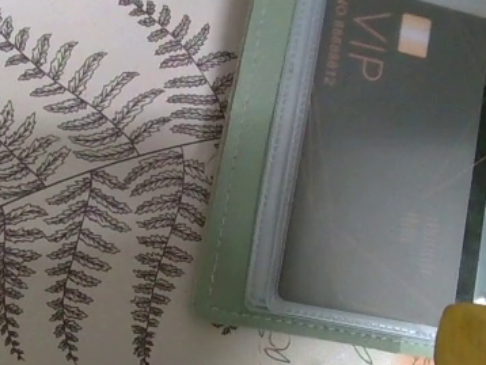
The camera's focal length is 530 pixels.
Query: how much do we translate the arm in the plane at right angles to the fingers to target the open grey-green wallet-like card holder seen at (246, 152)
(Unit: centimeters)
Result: 1.8cm to the right, 0.8cm up
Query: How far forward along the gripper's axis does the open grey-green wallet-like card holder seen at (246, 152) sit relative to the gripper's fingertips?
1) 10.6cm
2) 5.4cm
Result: 2)
